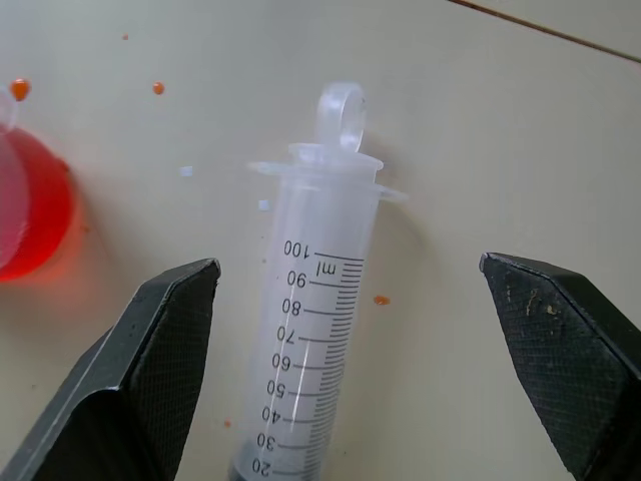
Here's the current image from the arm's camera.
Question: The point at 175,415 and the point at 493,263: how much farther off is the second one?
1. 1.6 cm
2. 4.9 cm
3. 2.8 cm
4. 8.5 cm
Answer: 3. 2.8 cm

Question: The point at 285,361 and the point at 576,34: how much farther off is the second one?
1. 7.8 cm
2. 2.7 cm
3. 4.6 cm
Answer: 2. 2.7 cm

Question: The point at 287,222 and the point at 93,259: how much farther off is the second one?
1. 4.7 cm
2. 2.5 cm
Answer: 2. 2.5 cm

